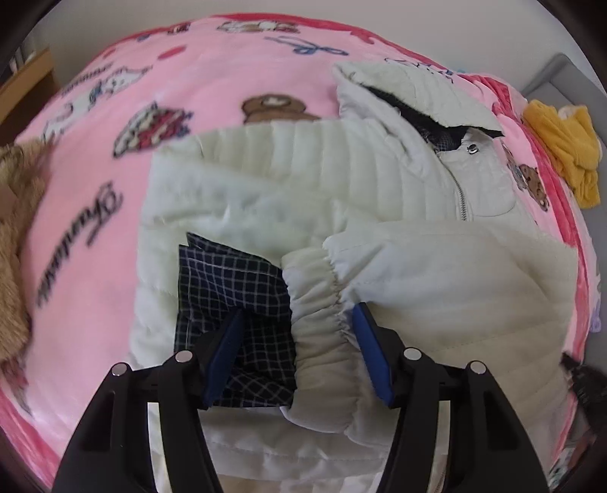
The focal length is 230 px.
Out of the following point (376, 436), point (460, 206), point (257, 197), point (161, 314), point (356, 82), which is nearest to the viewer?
point (376, 436)

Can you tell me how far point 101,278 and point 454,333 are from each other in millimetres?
260

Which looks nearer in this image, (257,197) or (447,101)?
(257,197)

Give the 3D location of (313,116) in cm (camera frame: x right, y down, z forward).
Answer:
(1.5, -17.1, 25.3)

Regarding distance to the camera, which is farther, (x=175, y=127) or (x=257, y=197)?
(x=175, y=127)

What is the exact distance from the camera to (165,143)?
208mm

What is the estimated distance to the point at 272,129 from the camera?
173 mm

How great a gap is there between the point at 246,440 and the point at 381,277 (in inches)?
4.29

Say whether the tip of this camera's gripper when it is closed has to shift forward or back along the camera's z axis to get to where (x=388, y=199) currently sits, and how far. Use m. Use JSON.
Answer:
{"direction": "forward", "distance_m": 0.036}

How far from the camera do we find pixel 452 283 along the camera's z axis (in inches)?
4.24

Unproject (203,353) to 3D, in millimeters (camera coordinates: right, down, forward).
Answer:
(-34, 35, 72)

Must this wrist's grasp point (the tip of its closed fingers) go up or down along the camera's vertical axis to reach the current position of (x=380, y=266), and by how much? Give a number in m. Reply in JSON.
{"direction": "up", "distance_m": 0.029}

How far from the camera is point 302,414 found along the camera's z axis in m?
0.087

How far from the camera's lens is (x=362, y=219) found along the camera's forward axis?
144 mm

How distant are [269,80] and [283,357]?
0.354 m

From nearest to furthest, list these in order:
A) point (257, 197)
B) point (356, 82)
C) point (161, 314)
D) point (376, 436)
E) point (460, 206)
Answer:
point (376, 436) → point (161, 314) → point (257, 197) → point (460, 206) → point (356, 82)

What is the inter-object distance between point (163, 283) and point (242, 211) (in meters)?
0.062

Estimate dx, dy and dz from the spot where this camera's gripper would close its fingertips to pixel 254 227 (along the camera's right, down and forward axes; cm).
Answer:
(-2.6, -5.0, 0.1)

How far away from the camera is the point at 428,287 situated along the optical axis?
110 mm

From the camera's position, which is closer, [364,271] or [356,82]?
[364,271]

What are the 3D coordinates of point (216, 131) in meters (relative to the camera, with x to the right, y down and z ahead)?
(-0.066, -0.096, 0.155)

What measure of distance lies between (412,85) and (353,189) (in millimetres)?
271

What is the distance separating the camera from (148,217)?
12.5 centimetres

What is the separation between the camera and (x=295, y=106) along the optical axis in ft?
0.841

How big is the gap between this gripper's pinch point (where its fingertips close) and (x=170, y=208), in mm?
105

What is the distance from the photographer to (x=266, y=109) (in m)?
0.245

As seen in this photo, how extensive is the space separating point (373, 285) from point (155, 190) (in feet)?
0.485
